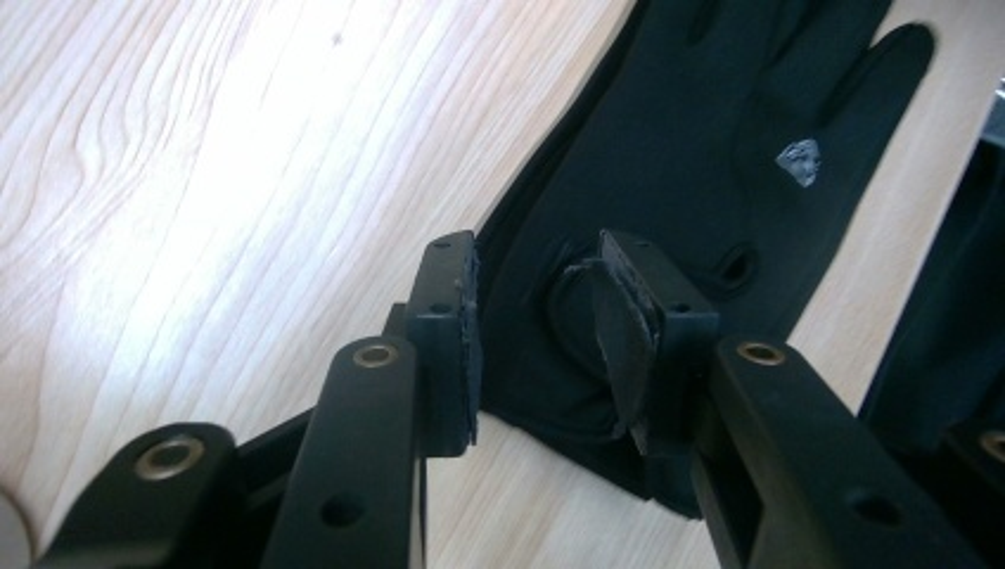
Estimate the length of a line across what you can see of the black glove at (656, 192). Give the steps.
Actual span ≈ 11.5 cm
Opposite edges: (550, 137), (818, 278)
Span in the image = √((818 - 550)² + (278 - 137)²) = 303 px
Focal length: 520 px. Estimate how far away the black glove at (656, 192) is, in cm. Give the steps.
Depth = focal length · actual span / span in the image = 520 · 11.5 / 303 = 19.7 cm
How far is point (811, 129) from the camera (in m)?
0.198
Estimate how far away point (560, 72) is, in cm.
19.3
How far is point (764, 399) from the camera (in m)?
0.066
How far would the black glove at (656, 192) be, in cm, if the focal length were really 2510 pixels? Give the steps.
Depth = focal length · actual span / span in the image = 2510 · 11.5 / 303 = 95.3 cm
